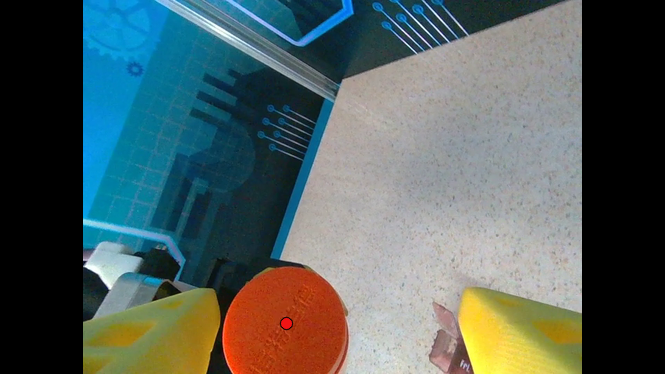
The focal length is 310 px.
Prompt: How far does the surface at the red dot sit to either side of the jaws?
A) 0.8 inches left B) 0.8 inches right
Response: A

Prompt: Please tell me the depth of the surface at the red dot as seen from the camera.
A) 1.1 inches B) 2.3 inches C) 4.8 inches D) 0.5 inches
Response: C

